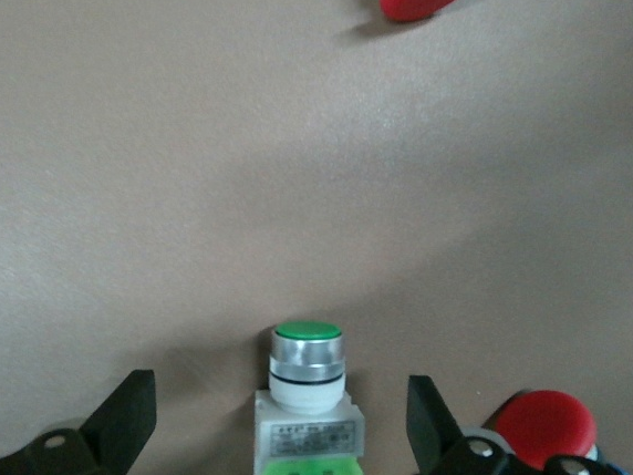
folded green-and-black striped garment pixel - Not found
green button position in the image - <308, 411>
